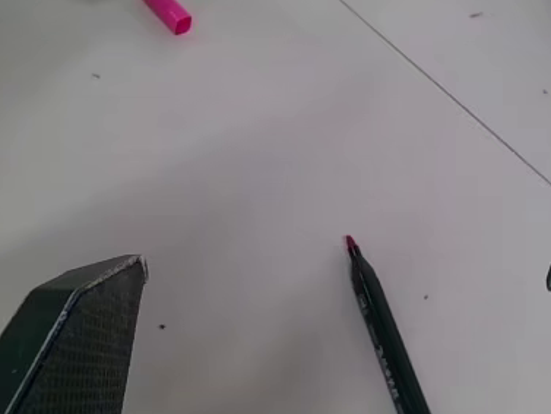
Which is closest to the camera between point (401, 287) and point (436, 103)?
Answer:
Point (401, 287) is the nearer one.
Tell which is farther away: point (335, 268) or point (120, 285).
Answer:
My answer is point (335, 268).
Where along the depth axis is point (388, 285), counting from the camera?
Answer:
I'd say 0.24 metres.
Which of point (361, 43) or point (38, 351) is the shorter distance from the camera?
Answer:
Point (38, 351) is closer to the camera.
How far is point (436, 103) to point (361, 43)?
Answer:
Around 0.05 metres.
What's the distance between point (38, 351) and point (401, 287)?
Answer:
That's roughly 0.20 metres.
